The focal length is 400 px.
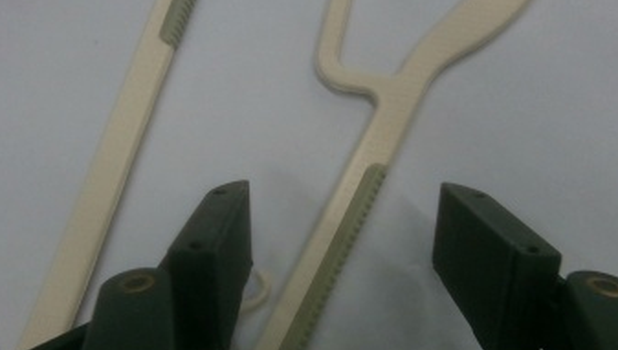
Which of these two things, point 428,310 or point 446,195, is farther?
point 428,310

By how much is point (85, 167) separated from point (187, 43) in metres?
0.052

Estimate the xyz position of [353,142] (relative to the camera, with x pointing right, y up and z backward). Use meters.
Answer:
(0.014, 0.010, -0.124)

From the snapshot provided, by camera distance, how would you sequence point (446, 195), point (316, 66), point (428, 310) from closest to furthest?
point (446, 195) → point (428, 310) → point (316, 66)

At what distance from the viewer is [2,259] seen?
117 mm

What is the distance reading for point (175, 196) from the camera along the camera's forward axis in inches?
4.74

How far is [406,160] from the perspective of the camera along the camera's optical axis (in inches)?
4.78

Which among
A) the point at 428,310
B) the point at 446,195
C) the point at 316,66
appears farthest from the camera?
the point at 316,66

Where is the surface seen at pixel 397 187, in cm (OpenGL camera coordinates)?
(2.6, -0.4, -11.9)

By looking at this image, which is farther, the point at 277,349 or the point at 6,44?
the point at 6,44

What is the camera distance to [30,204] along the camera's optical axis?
0.121 meters

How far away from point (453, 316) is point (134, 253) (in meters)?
0.093

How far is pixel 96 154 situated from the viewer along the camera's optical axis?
0.124m

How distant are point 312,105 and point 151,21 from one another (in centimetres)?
6.3

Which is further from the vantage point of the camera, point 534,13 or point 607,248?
point 534,13

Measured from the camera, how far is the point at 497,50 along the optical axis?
0.130 metres

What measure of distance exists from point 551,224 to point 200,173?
105 mm

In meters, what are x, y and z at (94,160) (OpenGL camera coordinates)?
(-0.067, 0.005, -0.124)

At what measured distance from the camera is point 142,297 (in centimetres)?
5.9

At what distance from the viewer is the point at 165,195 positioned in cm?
12.1

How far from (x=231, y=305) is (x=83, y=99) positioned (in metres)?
0.094

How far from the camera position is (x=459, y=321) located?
4.30 inches

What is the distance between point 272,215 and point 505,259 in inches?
2.64
